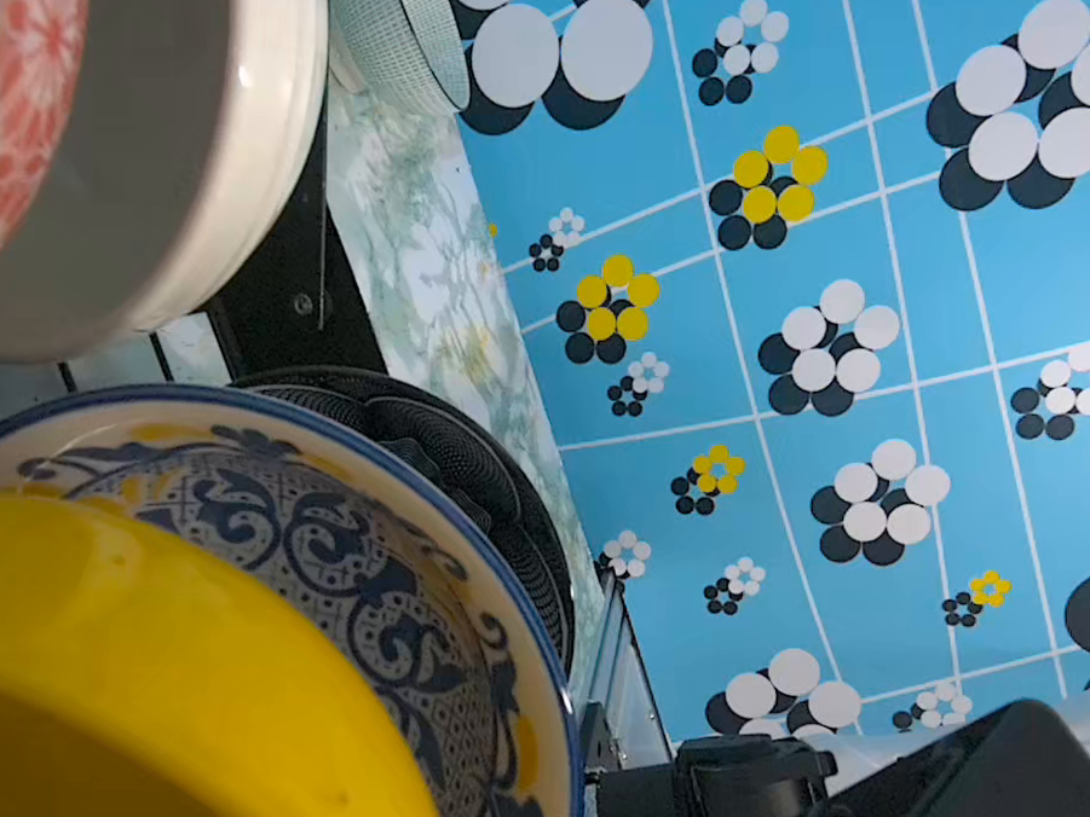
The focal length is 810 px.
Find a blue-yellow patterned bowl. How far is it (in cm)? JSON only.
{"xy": [253, 457], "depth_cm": 13.8}
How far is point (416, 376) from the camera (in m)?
0.466
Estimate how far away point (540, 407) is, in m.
0.720
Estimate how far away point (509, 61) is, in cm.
71.9
